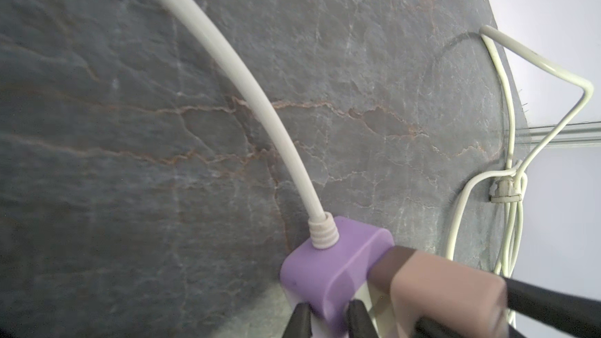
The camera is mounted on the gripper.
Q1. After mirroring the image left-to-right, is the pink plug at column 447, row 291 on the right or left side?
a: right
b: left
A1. b

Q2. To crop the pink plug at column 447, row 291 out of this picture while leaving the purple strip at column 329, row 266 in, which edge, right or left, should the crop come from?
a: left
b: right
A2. b

